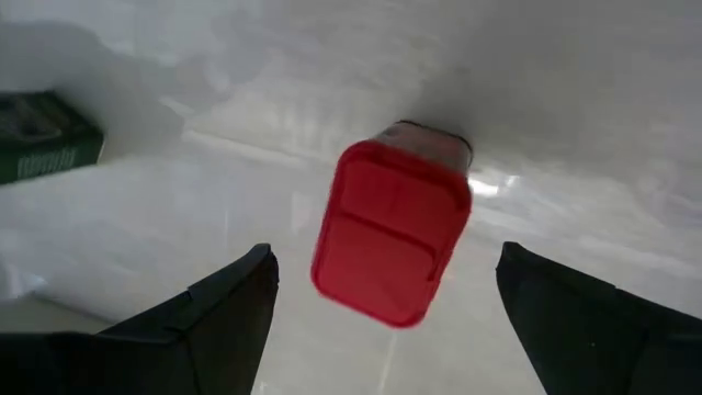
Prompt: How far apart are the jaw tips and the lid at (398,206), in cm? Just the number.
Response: 2.0

